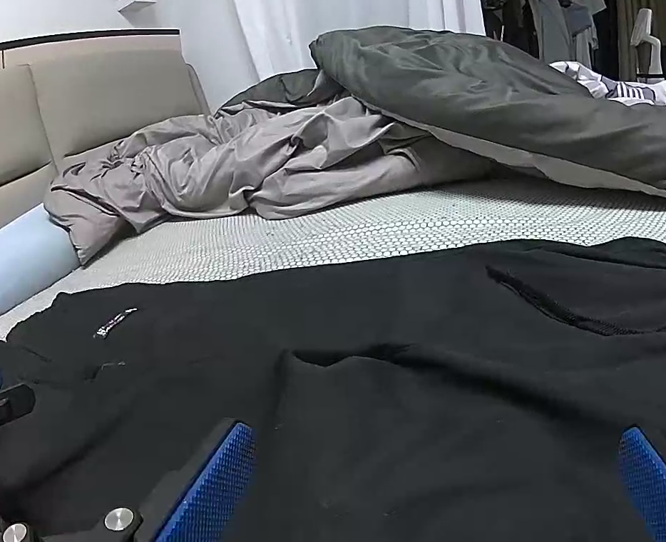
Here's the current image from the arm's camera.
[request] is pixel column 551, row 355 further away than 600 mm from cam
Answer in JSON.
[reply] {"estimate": false}
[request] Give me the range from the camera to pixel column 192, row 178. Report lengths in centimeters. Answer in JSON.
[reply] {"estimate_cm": 94.5}
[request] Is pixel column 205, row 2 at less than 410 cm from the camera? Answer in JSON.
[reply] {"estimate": true}
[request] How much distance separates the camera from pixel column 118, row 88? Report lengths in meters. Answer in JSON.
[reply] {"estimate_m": 1.579}
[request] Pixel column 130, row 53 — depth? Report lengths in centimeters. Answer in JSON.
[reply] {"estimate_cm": 166.3}
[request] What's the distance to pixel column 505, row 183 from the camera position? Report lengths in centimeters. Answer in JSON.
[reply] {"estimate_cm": 72.1}
